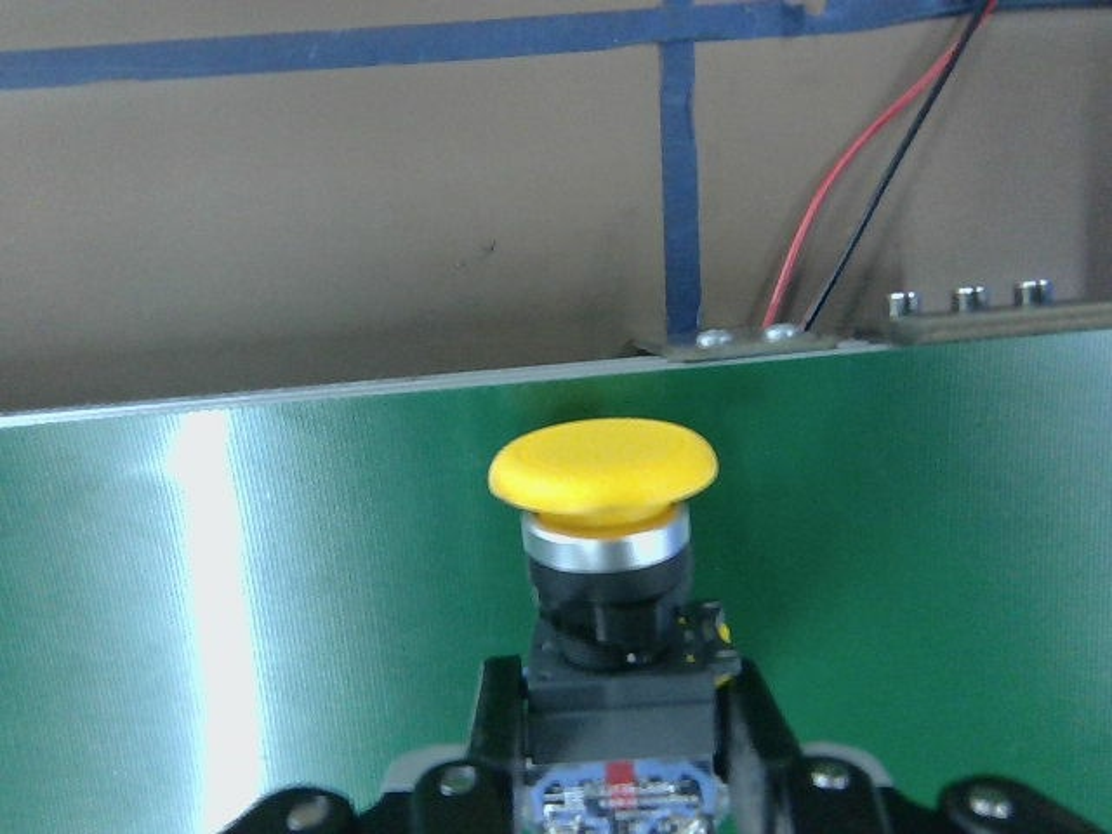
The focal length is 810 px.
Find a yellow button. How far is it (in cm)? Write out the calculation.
Position in the image: (603, 478)
Edge pixels: (489, 477), (714, 477)
Span in pixels = 714 − 489 = 225 px
Actual span ≈ 4.0 cm
Distance = focal length × actual span / span in pixels = 810 × 4.0 / 225 = 14.4 cm
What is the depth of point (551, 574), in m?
0.140
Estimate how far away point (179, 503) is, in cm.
17.0
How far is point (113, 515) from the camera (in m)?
0.171
